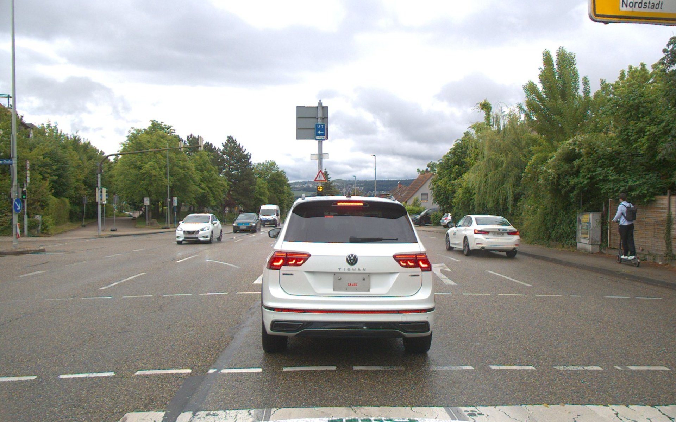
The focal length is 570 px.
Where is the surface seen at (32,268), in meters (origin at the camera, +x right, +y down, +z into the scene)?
(-9.38, 1.75, 17.12)

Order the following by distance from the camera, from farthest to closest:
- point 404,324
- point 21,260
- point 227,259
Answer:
point 21,260
point 227,259
point 404,324

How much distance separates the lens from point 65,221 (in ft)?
169

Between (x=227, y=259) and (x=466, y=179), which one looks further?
(x=466, y=179)

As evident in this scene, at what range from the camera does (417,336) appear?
5328 mm

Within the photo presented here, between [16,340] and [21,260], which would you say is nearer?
[16,340]

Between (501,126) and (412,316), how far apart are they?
30866mm

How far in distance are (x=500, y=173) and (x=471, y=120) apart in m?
8.53

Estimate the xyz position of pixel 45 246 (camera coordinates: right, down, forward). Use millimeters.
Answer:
(-14565, 1820, 27748)

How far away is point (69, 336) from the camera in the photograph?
7098mm

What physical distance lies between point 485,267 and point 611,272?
11.3ft

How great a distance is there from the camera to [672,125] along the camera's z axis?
16349mm

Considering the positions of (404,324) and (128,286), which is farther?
(128,286)

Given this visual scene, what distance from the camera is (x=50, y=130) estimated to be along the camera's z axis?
54326 mm

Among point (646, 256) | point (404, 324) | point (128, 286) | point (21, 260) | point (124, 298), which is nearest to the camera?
point (404, 324)

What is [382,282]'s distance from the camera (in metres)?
5.42

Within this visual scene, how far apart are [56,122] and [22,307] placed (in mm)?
50801

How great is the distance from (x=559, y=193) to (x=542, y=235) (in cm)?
359

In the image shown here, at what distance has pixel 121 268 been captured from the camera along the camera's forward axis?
15959 mm

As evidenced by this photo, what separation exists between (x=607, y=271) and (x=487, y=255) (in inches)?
211

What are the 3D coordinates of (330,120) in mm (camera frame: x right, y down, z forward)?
(-792, -5158, 35255)

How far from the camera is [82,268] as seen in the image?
1645 centimetres

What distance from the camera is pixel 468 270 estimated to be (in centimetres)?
1490
